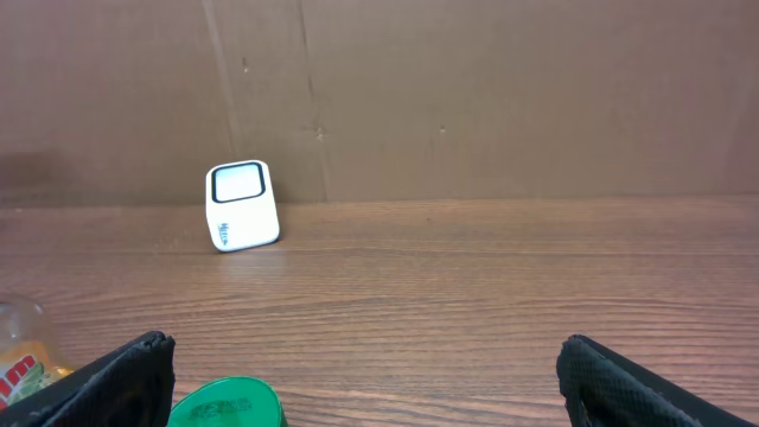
1. Sweeping the green lid closer to the bottle located at (32, 367): fingers go on which side of the green lid, left or right, in the camera view?
A. left B. right
B. right
2. To get the bottle located at (32, 367) sliding away from the green lid, which side of it do I hit, right or left, camera view?
A. left B. right
B. right
